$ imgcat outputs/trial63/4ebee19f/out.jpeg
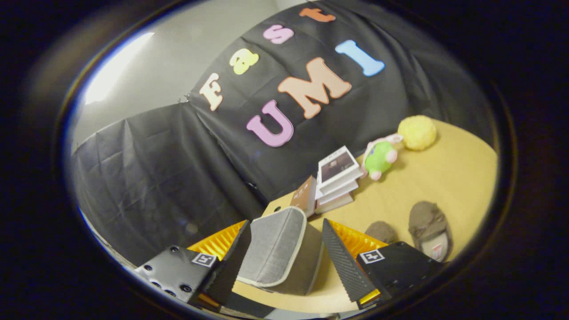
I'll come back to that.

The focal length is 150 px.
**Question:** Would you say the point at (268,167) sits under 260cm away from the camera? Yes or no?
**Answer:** Yes.

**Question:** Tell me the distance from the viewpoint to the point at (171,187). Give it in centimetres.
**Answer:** 70.7cm.

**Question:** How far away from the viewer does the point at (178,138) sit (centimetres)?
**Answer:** 89.8cm.

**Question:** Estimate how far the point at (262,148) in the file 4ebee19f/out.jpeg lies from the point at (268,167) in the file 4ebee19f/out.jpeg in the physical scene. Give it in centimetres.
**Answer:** 17.3cm.

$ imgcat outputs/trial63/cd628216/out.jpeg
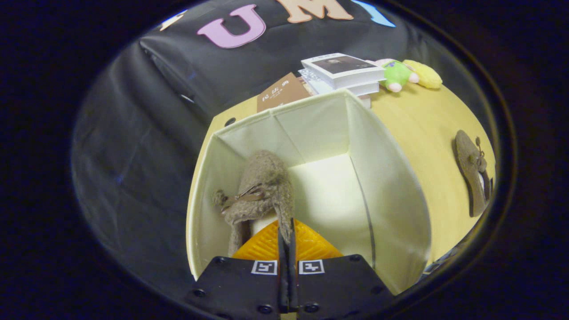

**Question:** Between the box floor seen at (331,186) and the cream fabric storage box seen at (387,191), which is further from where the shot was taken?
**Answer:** The box floor.

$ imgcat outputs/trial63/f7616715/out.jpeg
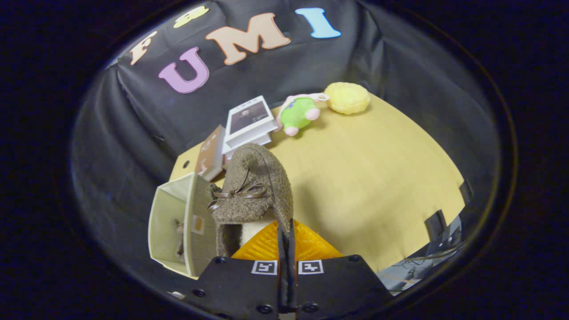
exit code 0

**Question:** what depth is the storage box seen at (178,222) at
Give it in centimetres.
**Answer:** 32.7cm.

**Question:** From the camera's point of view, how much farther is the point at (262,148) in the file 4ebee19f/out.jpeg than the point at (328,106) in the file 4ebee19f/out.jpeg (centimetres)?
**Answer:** 27.7cm.

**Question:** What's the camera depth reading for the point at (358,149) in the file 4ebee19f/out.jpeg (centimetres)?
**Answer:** 82.3cm.

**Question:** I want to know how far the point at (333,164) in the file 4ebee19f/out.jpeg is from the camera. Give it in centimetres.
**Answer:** 62.1cm.

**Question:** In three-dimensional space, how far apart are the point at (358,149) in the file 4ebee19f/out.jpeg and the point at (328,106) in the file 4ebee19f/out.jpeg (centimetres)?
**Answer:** 35.4cm.

